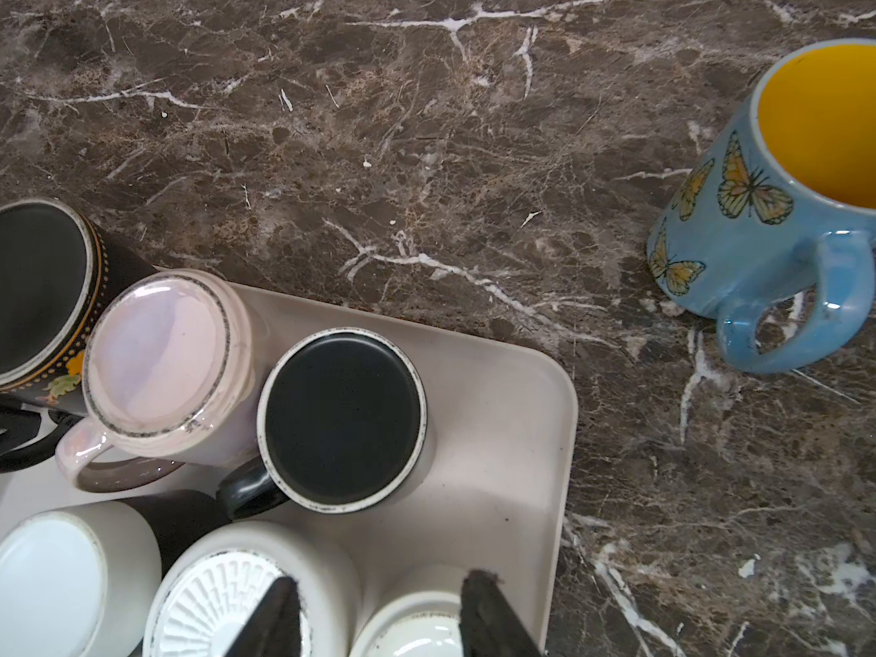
If the gripper was sweeping rightward in the camera view to line up with the blue mug located at (852, 145) and stopped now, which describes its error, stopped short or overshot?
Answer:
stopped short
Looking from the camera, where would a wedge on the blue mug located at (852, 145) stop it from drifting sideways into the white mug located at (70, 574), left or right?
Answer:
left
Cropping away the half of the image with the white mug located at (70, 574), which half would be kept, left or right?
Answer:
right
